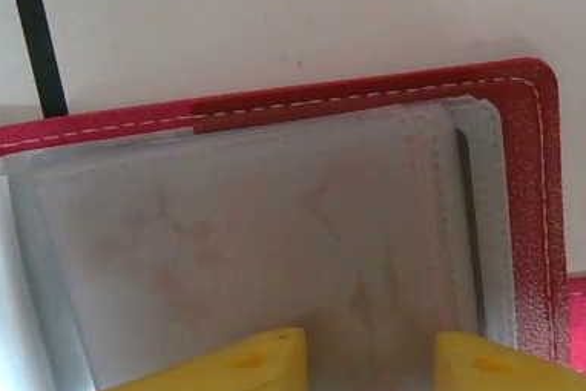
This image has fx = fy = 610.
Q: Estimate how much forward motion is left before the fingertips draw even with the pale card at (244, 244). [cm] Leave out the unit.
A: 0.5
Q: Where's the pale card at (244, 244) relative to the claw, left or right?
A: left
